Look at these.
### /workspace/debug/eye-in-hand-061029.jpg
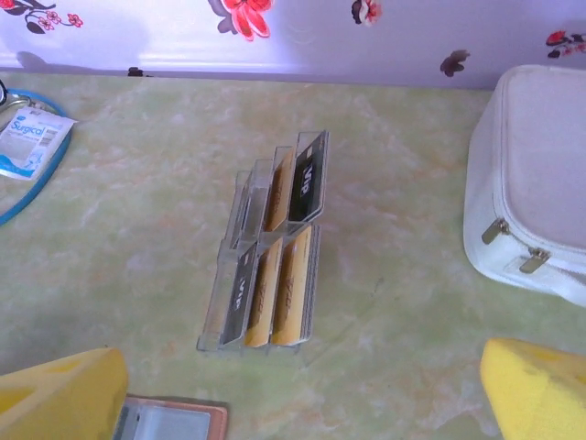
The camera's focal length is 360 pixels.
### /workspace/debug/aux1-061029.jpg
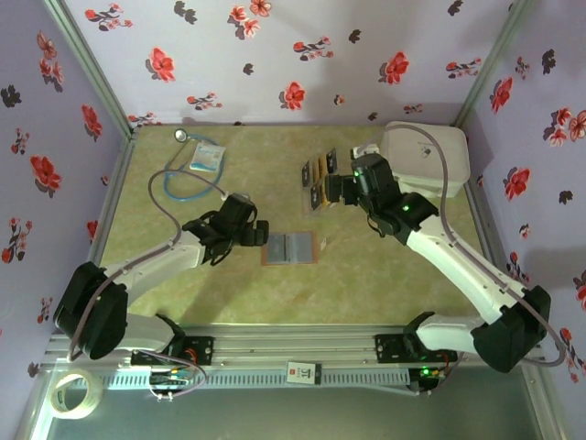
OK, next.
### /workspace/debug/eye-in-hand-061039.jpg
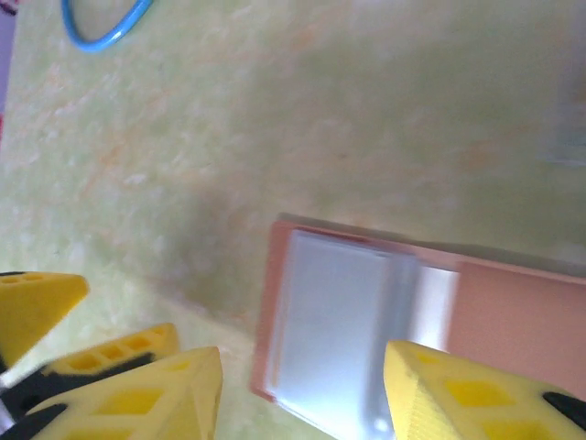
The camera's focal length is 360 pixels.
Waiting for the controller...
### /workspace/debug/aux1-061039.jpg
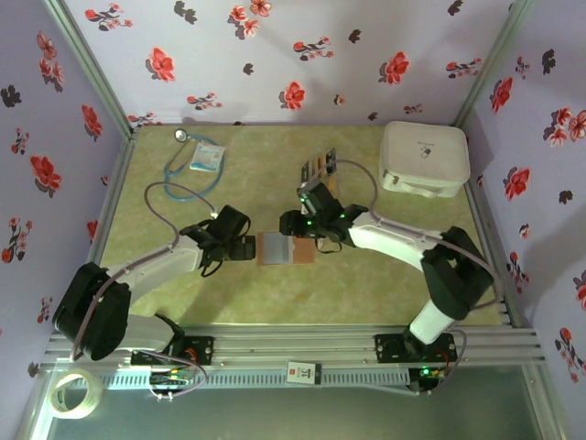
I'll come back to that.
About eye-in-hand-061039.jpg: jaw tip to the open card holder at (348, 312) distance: 92 mm
